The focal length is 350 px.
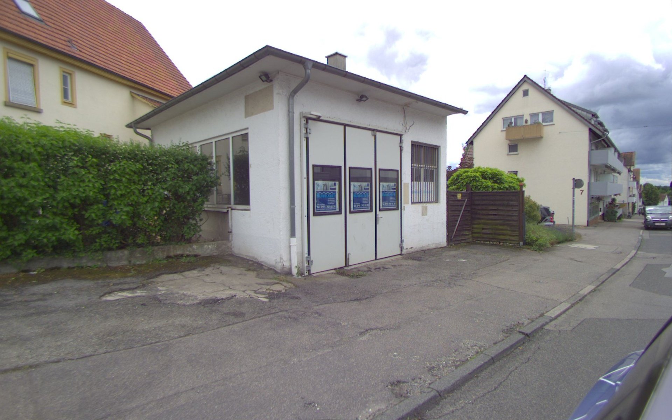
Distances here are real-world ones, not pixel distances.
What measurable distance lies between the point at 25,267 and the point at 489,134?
125 ft

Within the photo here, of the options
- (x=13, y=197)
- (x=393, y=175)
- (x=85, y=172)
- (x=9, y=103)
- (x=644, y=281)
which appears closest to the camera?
(x=13, y=197)

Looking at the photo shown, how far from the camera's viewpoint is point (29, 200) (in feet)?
20.1

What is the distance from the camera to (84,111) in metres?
14.8

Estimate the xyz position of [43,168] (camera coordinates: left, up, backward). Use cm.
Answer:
(528, 66, -637)

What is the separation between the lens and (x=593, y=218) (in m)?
31.9

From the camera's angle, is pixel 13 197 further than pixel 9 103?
No

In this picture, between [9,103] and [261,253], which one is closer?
[261,253]

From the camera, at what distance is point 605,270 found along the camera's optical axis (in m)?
8.41

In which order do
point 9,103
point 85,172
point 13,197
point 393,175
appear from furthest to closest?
point 9,103 → point 393,175 → point 85,172 → point 13,197

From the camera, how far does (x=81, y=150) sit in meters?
6.73

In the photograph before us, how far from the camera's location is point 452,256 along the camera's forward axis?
9.72 metres

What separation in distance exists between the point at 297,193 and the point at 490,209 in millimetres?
8540

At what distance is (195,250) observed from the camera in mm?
7976

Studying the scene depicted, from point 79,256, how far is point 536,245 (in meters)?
12.7

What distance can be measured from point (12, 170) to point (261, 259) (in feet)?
15.3

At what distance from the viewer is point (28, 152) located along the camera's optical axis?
6.19 m

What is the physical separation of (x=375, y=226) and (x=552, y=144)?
102 ft

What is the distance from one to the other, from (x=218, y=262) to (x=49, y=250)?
9.93ft

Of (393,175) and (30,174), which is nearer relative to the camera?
(30,174)

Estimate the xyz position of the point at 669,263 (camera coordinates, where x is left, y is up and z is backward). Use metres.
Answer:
(-9.37, -1.54, -9.64)

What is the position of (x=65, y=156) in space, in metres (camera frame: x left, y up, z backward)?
(5.01, 0.89, -6.54)

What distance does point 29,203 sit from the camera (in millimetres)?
6145
